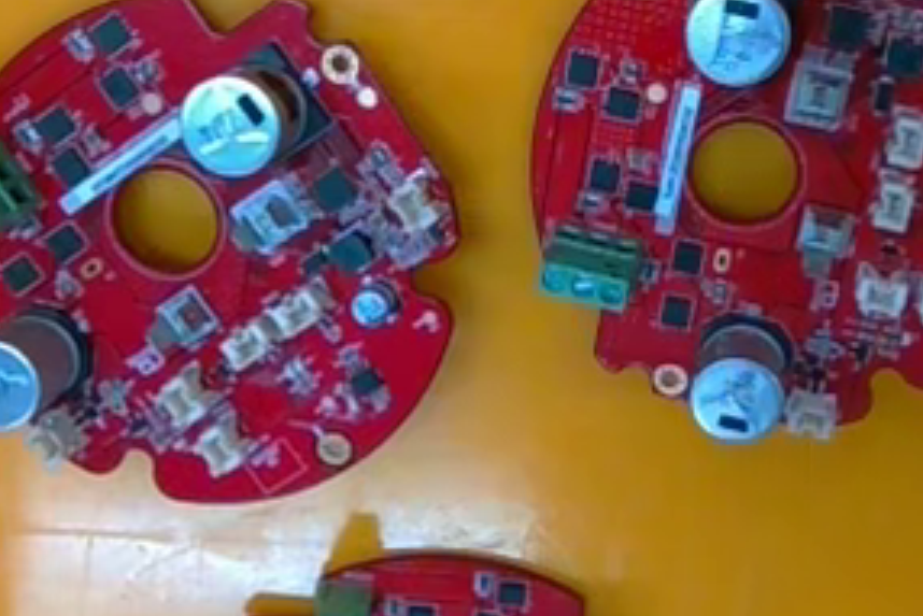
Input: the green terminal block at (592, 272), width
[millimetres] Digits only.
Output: 17
